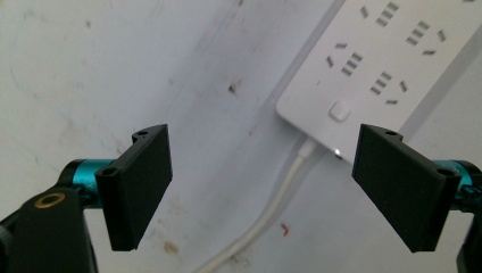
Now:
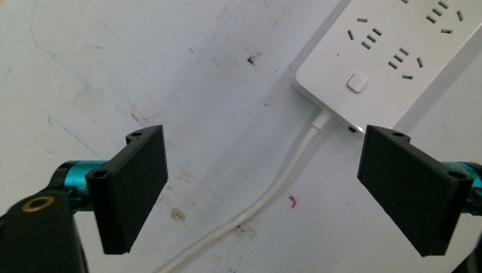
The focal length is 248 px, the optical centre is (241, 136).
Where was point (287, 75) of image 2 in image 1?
[269, 102]
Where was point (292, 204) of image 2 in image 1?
[284, 232]
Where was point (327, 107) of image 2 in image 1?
[311, 137]
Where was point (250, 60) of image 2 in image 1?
[231, 89]
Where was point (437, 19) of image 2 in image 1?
[418, 40]
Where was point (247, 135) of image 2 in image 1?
[233, 165]
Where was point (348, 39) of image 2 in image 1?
[327, 66]
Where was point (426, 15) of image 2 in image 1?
[407, 36]
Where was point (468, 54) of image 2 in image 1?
[456, 69]
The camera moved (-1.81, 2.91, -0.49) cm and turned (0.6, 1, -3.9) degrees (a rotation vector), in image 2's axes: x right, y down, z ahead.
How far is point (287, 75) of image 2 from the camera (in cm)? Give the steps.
Match in image 1: (269, 102)
Lens distortion: small
Without the rotation = (269, 102) rotated by (-0.6, -1, 3.9) degrees = (267, 107)
Shift in y = 107 - 75 = 32 px
Pixels from centre = 107 - 136 = -29 px
Depth = (focal length · move down - pixels from centre · move ahead) / shift = (248 · 2.91 - (-29) · (-0.49)) / 32 = (721.68 - 14.21) / 32 = 707.47 / 32 = 22.1 cm
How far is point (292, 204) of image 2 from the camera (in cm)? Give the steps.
Match in image 1: (284, 232)
Lens distortion: small
Without the rotation = (284, 232) rotated by (-0.6, -1, 3.9) degrees = (273, 237)
Shift in y = 237 - 204 = 33 px
Pixels from centre = 237 - 136 = 101 px
Depth = (focal length · move down - pixels from centre · move ahead) / shift = (248 · 2.91 - 101 · (-0.49)) / 33 = (721.68 - (-49.49)) / 33 = 771.17 / 33 = 23.4 cm
